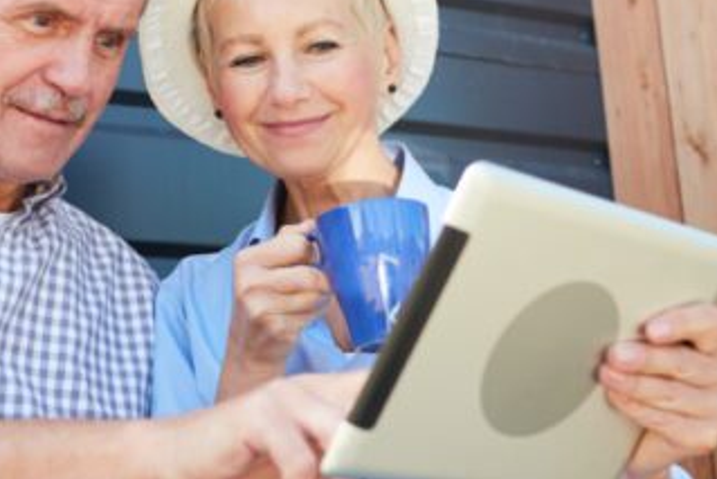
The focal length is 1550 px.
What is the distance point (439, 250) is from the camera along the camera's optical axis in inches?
51.5

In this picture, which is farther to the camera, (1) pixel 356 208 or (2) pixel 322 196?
(2) pixel 322 196

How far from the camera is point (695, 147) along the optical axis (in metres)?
3.19

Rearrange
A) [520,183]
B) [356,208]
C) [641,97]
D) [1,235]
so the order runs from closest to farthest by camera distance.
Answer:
[520,183] → [356,208] → [1,235] → [641,97]

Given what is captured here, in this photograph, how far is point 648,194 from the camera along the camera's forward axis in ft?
10.8

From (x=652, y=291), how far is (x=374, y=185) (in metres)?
0.99

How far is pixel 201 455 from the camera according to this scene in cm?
147

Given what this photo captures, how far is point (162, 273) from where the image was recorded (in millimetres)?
2843

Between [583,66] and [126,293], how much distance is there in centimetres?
137

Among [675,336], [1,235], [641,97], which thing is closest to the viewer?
[675,336]

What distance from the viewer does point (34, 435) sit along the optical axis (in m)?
1.52

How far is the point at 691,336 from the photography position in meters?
1.55

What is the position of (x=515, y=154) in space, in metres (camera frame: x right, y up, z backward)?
(0.33, 0.18, -3.28)

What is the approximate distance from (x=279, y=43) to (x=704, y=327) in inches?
41.0

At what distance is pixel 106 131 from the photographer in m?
2.81

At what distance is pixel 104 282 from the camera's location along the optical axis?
242cm

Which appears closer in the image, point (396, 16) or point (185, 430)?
point (185, 430)

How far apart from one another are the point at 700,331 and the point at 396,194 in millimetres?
942

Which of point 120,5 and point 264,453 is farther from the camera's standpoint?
point 120,5

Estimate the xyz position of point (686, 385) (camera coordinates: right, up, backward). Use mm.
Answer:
(328, -147, -1584)

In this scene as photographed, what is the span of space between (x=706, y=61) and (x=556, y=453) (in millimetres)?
1786

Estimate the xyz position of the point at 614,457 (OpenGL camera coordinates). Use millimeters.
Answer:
(267, -228, -1647)

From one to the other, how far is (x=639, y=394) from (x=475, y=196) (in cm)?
38
